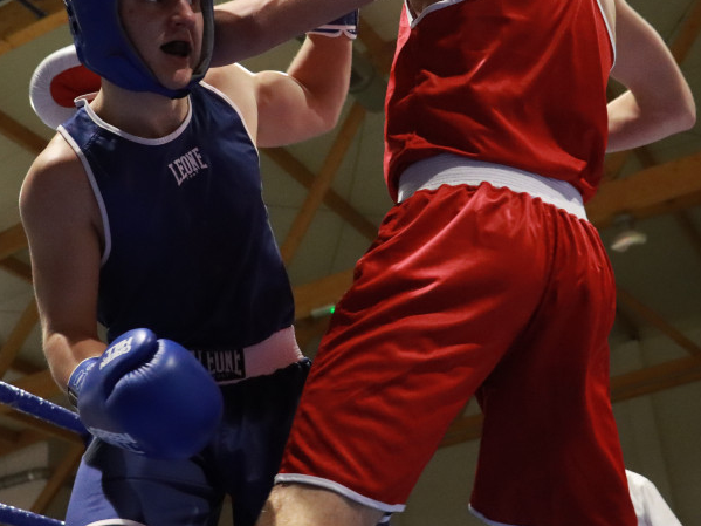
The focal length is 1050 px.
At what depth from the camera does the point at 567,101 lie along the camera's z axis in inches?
58.1

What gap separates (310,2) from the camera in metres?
1.34

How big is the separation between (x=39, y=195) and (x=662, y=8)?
253 inches

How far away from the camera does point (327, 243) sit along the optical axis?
921 cm

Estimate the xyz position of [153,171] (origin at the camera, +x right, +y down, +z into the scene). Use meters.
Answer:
(-0.29, -0.13, 1.54)

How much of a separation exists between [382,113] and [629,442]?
4954mm

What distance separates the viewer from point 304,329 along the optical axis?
966cm

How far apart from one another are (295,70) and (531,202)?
27.5 inches

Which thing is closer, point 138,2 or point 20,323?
point 138,2

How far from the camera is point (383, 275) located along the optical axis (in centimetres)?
131

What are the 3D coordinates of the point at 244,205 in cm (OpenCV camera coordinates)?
(-16, -9, 162)

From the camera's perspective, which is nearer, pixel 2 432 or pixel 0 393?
pixel 0 393

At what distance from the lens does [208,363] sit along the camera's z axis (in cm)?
157

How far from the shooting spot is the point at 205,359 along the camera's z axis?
5.17ft

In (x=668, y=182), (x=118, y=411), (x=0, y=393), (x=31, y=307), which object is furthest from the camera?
(x=31, y=307)

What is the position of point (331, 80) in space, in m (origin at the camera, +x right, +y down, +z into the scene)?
(-0.03, -0.33, 1.90)

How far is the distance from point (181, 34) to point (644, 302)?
9743 mm

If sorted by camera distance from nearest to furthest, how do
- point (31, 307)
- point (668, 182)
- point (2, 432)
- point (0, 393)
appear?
point (0, 393)
point (668, 182)
point (31, 307)
point (2, 432)

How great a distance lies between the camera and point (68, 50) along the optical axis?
5.48ft

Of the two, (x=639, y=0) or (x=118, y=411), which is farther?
(x=639, y=0)

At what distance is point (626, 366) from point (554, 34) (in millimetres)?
9886

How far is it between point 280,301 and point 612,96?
6322mm

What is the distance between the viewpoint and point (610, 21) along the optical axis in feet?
5.32
